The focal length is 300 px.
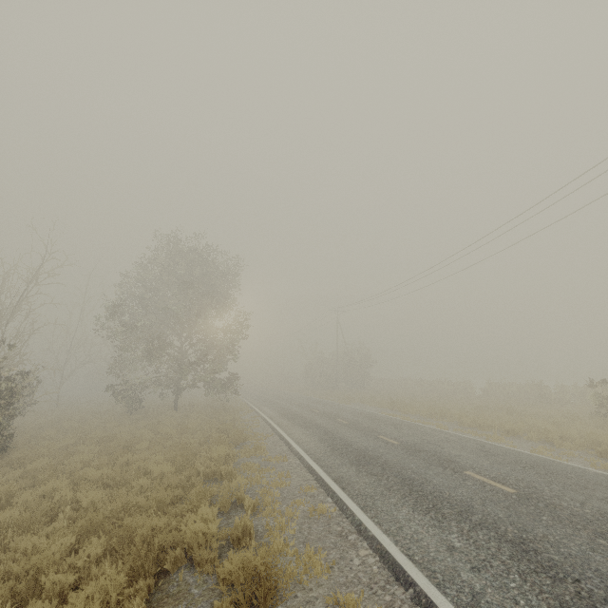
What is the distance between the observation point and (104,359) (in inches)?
1328

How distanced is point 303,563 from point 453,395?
87.5 feet

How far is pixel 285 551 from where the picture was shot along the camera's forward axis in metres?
5.47

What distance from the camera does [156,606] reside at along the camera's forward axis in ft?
14.4

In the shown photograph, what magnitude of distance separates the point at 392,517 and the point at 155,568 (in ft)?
14.6

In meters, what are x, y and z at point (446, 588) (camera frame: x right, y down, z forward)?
(1.96, 3.92, 4.19)

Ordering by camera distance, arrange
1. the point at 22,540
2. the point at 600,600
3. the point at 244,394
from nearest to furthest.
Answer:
1. the point at 600,600
2. the point at 22,540
3. the point at 244,394

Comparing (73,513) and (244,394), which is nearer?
(73,513)

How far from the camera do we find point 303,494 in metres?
7.93

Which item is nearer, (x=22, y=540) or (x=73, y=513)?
(x=22, y=540)

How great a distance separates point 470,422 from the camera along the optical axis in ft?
53.5

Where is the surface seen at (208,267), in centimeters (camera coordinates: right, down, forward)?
(-741, -284, 2359)

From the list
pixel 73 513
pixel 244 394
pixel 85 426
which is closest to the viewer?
pixel 73 513

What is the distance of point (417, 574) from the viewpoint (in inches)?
178

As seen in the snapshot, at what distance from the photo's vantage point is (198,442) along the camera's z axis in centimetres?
1348

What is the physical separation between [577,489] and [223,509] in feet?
26.8

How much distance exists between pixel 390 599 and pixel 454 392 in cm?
3096

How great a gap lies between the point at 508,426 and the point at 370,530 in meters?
11.4

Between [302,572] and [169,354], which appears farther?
[169,354]

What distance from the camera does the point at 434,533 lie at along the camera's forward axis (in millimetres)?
5488

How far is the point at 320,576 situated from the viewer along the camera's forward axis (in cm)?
479

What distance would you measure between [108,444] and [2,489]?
5.20 meters

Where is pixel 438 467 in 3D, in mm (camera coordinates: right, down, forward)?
(3876, 4725, 8766)
